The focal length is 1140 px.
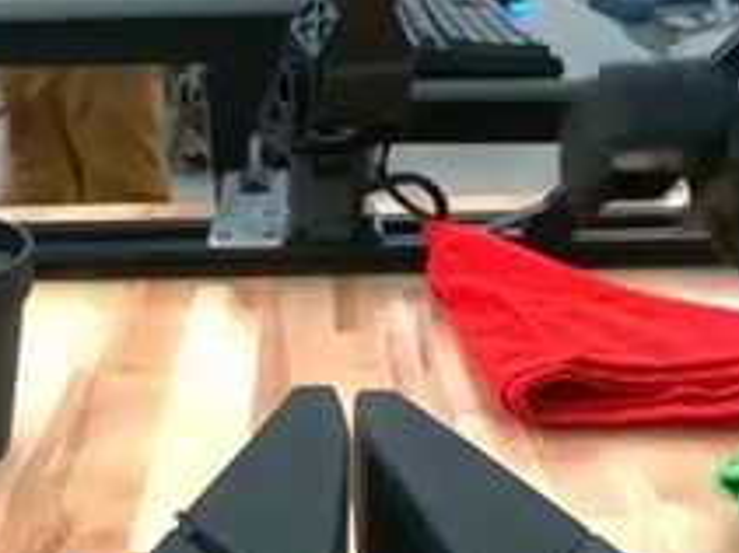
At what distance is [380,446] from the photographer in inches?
3.60

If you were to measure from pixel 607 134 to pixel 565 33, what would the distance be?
0.941 m

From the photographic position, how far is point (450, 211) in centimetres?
84.8

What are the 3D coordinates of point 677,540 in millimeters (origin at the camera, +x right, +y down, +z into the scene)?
(121, 105, 471)

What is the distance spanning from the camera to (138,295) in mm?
716

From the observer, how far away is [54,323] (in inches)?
26.64

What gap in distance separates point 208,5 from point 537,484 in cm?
66.7

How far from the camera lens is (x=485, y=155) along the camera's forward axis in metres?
1.017

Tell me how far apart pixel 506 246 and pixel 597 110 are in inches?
14.50

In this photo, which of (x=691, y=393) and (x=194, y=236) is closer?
(x=691, y=393)

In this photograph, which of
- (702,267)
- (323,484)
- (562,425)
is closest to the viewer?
(323,484)

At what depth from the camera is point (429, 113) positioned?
40.44 inches

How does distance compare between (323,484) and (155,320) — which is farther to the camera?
(155,320)

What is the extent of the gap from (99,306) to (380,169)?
0.213m

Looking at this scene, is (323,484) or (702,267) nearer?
(323,484)

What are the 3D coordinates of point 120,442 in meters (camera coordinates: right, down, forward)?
(-0.120, 0.080, 0.538)

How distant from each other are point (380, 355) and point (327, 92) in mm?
178

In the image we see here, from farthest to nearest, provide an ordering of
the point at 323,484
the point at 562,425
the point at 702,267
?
the point at 702,267, the point at 562,425, the point at 323,484

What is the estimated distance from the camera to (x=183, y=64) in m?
1.067

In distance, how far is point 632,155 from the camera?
0.338 metres

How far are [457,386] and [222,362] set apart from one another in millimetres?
129

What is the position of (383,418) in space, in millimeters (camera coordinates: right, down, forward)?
(1, 12, 98)

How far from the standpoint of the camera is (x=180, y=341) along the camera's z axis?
0.650 meters
